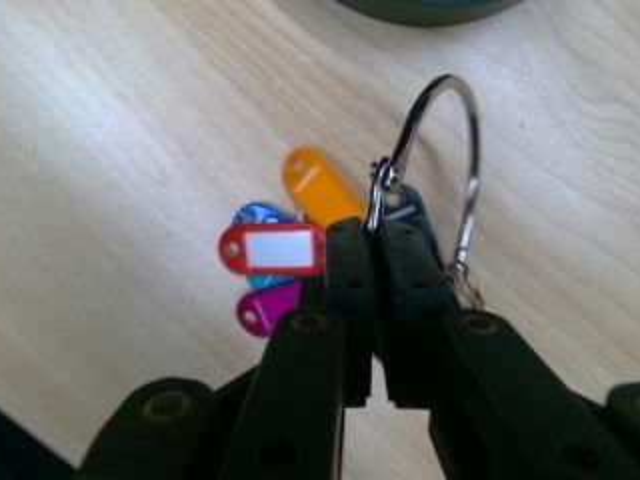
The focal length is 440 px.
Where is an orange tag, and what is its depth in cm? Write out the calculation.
Pixel: (317, 189)
Edges: (301, 207), (338, 176)
Size in pixels = √((338 − 301)² + (207 − 176)²) = 48 px
Actual size ≈ 1.9 cm
Distance from the camera = focal length × actual size / size in pixels = 440 × 1.9 / 48 = 17.4 cm
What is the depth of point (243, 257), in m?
0.176
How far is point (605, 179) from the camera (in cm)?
18.3
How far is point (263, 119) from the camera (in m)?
0.174
